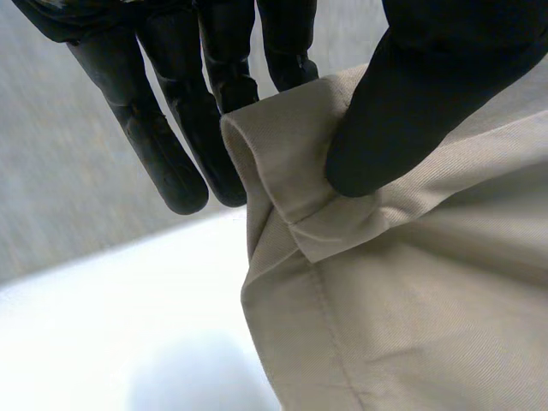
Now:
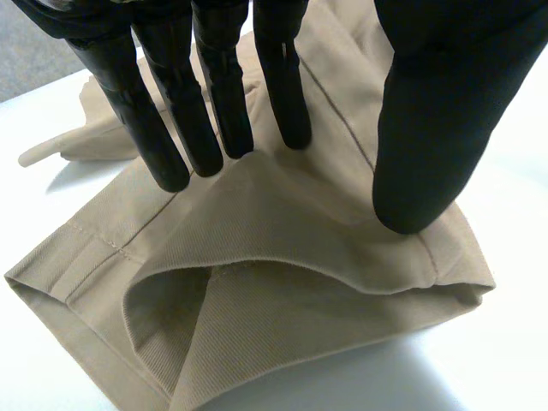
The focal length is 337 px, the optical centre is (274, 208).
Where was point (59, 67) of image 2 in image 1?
[150, 227]
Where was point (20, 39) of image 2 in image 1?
[124, 204]
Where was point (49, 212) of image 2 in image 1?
out of view
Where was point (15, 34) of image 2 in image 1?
[121, 199]
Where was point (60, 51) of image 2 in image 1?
[155, 214]
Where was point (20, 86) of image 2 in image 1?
[109, 243]
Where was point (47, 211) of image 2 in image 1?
out of view
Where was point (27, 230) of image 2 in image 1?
out of view
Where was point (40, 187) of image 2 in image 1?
out of view
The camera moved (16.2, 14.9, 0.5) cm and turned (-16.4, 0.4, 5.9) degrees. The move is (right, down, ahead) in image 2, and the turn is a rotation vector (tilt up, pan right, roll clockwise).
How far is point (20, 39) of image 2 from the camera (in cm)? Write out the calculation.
Same point in image 1: (124, 204)
Lens distortion: small
Corrected for the turn = (124, 204) rotated by (16.4, -0.4, -5.9) degrees = (111, 121)
Disparity in x = 111 - 20 = 91 px
Pixels from centre = 111 - 274 = -163 px
Depth = (focal length * move right - pixels from centre * move ahead) / disparity = (337 * 16.2 - (-163) * 0.5) / 91 = (5459.4 - (-81.5)) / 91 = 5540.9 / 91 = 60.9 cm
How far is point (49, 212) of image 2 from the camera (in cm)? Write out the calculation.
Same point in image 1: out of view, so can't triangulate
Depth by eye ≈ 23.8 cm
